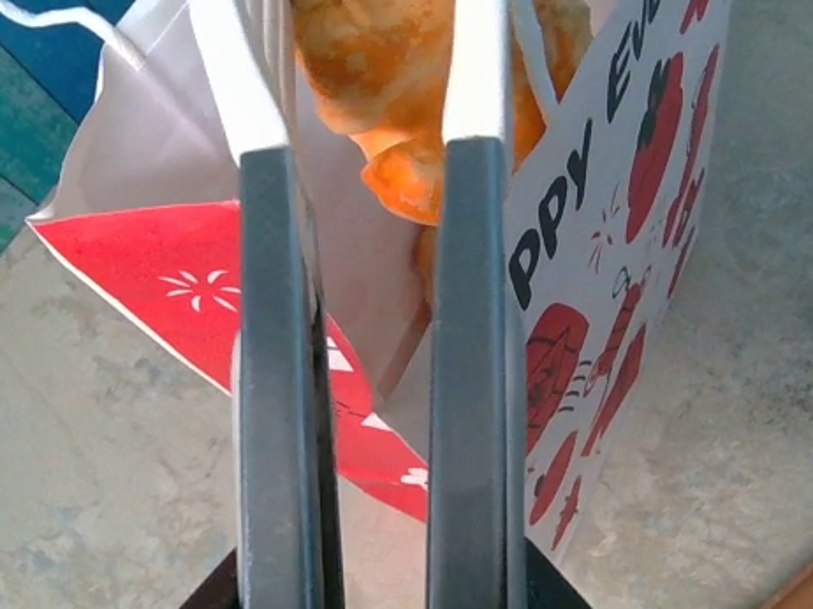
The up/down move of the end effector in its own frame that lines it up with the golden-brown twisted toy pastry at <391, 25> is 6.6 cm up.
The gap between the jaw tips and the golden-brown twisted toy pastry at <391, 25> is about 9.1 cm.
